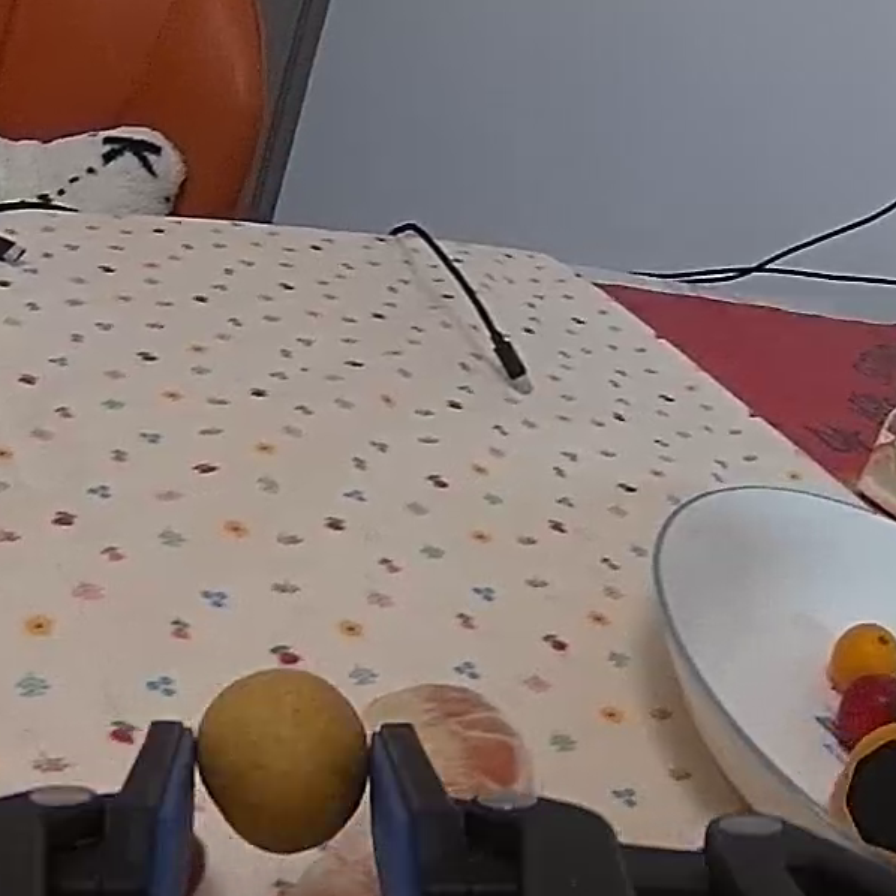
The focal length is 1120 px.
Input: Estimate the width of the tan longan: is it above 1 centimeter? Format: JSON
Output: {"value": true}
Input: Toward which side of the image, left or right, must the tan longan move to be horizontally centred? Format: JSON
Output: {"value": "right"}
